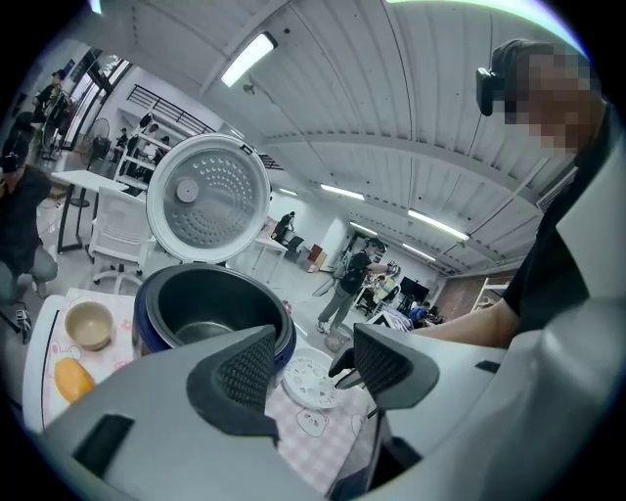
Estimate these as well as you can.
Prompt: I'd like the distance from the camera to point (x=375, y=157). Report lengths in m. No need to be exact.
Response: 2.17 m from the camera.

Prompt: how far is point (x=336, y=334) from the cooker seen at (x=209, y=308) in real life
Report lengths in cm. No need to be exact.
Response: Around 186 cm.

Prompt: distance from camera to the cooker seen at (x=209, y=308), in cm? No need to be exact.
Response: Estimated at 29 cm.

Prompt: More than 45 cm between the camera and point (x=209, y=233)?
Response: no

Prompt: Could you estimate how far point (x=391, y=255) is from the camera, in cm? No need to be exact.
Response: The camera is 479 cm from point (x=391, y=255).

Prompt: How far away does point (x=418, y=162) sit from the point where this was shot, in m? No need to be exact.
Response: It's roughly 1.74 m from the lens.

